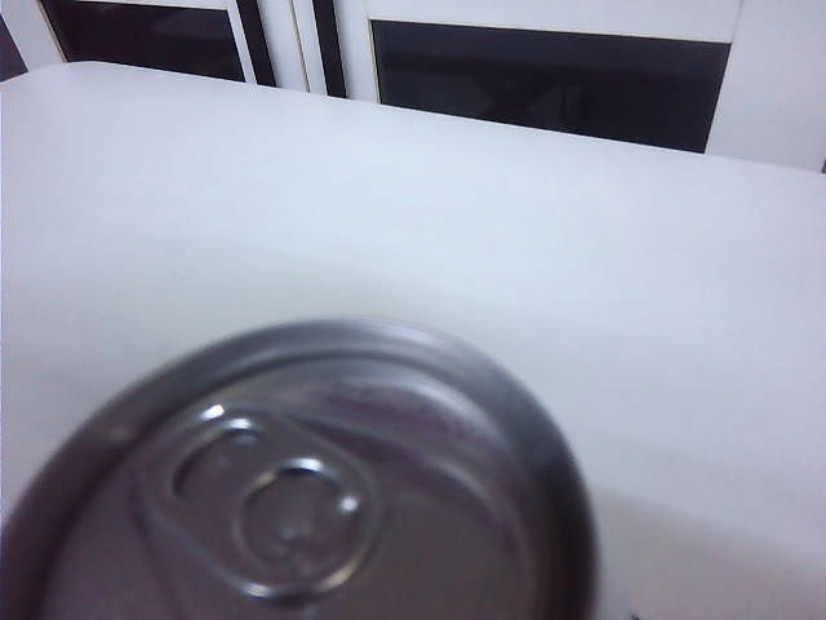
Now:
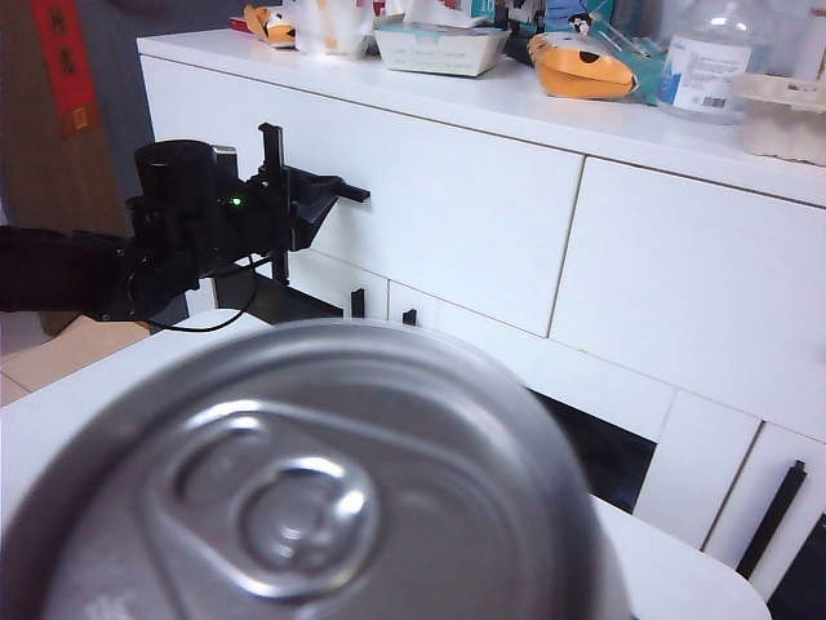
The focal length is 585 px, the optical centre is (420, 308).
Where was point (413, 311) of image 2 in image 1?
out of view
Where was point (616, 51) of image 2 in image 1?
out of view
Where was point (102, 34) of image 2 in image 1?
out of view
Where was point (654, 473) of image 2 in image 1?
[732, 101]
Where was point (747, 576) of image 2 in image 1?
out of view
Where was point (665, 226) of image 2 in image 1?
out of view
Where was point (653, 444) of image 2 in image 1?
[725, 47]
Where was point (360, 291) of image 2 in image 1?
out of view
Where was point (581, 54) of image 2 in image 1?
out of view
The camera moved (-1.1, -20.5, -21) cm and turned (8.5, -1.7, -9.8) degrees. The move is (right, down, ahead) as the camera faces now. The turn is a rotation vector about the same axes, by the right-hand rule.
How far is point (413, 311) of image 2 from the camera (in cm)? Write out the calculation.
Same point in image 1: out of view, so can't triangulate
Estimated depth: about 68.4 cm
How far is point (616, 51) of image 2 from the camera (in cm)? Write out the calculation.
Same point in image 1: out of view, so can't triangulate
Estimated depth: about 61.2 cm
